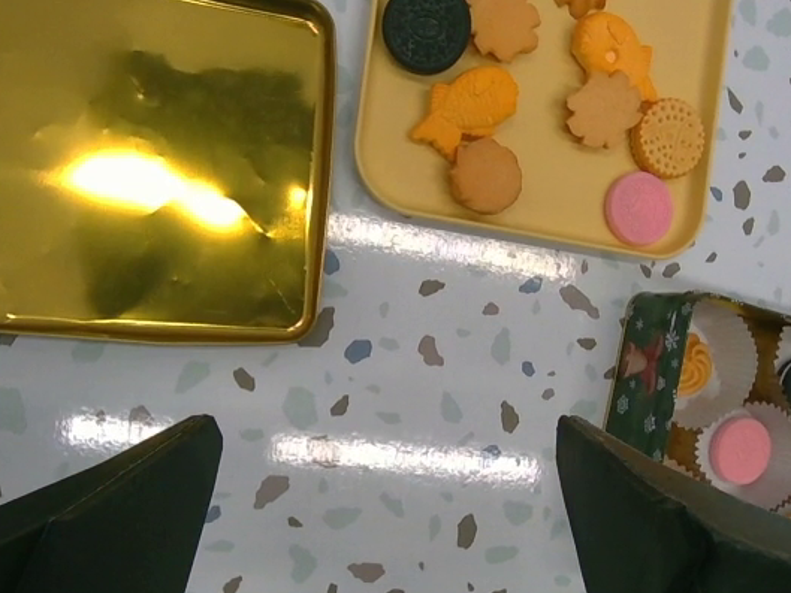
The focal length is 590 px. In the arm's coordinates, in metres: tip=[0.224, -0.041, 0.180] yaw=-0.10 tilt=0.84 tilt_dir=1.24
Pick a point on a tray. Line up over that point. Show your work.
Tray: at (124, 147)
Going straight down, the gripper lands at: (318, 367)
Error right in the image ≈ -0.094 m
Error up in the image ≈ 0.109 m
Image right, in the arm's axes = (cos(yaw), sin(yaw)) = (cos(-0.10), sin(-0.10)) = (0.995, -0.100)
Image up, in the arm's axes = (-sin(yaw), cos(yaw)) = (0.100, 0.995)
Move = error right · image right + error up · image up = -0.094 · (0.995, -0.100) + 0.109 · (0.100, 0.995) = (-0.083, 0.118) m
Goal = tip + move = (0.224, -0.041) + (-0.083, 0.118) = (0.141, 0.077) m
Distance to move = √((-0.083)² + 0.118²) = 0.144 m
Lined up to begin with (within 0.02 m)? 0.144 ≥ 0.02, so no
